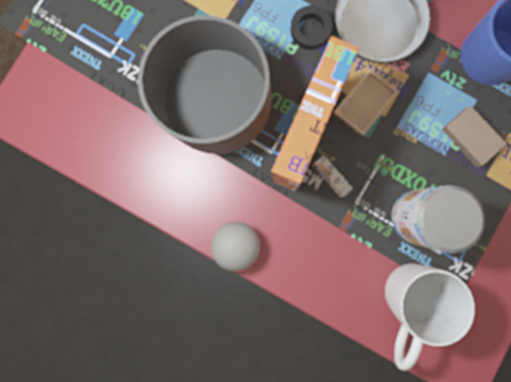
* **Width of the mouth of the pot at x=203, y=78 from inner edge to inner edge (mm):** 130 mm
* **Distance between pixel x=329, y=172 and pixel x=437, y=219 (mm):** 143 mm
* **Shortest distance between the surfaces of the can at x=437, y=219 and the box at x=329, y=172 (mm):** 57 mm
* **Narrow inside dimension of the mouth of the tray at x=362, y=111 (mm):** 39 mm
